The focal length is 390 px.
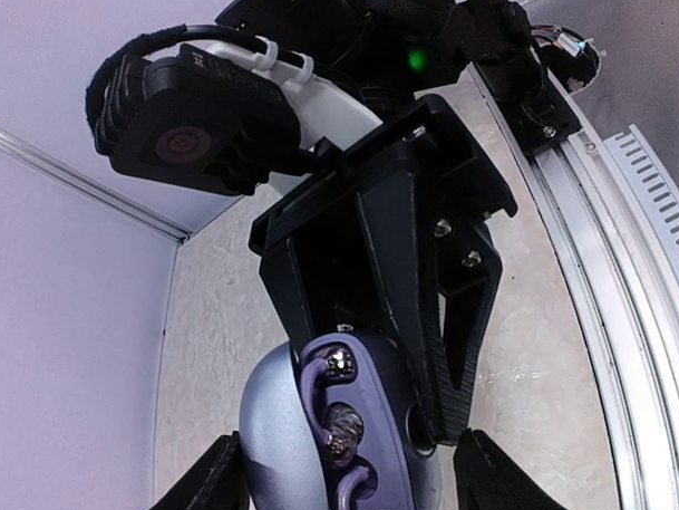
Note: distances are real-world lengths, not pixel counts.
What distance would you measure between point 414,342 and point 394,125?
0.242ft

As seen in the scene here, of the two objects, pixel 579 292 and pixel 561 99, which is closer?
pixel 579 292

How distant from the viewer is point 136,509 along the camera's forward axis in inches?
21.97

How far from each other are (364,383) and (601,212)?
304 millimetres

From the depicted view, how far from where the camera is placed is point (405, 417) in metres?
0.091

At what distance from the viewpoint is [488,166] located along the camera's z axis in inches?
5.17

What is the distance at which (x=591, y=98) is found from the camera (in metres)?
0.329

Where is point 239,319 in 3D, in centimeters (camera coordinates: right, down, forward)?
(-15.2, 9.8, 58.0)

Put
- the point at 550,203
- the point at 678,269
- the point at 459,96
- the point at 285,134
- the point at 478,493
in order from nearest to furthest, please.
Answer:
1. the point at 478,493
2. the point at 285,134
3. the point at 678,269
4. the point at 550,203
5. the point at 459,96

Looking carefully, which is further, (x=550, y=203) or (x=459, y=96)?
(x=459, y=96)

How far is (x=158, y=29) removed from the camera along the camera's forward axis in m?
0.504

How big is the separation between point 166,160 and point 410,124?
80 millimetres

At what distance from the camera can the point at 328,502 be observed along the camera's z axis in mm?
80

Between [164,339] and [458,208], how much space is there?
755 mm

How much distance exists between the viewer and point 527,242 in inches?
12.99

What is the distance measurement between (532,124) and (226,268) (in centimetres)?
52.2

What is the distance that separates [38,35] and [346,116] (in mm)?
680

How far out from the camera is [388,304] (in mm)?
107

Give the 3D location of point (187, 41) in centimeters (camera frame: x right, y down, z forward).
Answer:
(-4.4, -6.1, 9.6)

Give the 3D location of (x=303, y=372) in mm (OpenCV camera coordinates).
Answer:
(-9, 30, 99)

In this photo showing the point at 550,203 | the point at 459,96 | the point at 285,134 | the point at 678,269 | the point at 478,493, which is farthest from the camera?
the point at 459,96

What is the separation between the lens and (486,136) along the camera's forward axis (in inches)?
16.04

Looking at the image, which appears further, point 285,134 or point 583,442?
point 583,442
